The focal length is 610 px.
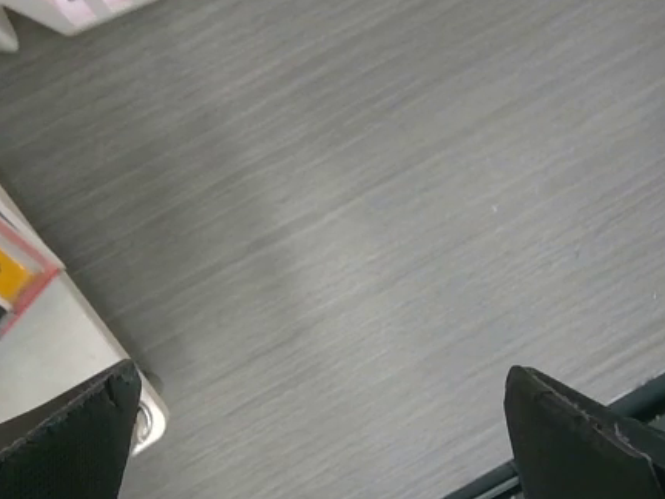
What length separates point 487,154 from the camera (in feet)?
1.407

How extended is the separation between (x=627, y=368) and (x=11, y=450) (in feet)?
1.499

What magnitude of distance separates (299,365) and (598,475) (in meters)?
0.334

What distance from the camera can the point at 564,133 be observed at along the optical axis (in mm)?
435

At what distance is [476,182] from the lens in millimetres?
429

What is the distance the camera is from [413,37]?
419 millimetres

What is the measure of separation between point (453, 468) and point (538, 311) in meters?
0.132

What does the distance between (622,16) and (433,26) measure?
139mm

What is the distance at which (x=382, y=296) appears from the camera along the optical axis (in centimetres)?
42.4

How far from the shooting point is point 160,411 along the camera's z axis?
13.62 inches

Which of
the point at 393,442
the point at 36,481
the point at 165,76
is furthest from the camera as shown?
the point at 393,442

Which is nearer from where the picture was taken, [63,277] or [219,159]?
[63,277]

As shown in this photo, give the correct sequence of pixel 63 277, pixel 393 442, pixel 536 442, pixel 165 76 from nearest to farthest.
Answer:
pixel 536 442 → pixel 63 277 → pixel 165 76 → pixel 393 442

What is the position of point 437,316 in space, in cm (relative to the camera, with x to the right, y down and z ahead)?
(7.5, 4.8, 42.9)

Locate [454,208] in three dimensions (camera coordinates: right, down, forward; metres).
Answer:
(0.086, -0.028, 0.428)

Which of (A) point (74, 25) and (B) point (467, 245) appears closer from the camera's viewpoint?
(A) point (74, 25)

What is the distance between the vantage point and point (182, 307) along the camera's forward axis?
0.408 meters

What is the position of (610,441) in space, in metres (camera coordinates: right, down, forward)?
(0.043, 0.030, 0.091)

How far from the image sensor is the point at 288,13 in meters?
0.409

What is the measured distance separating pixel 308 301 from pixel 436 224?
10.4 cm

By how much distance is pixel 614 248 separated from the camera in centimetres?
44.3

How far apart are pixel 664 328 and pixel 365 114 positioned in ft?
0.912

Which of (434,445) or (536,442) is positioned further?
(434,445)
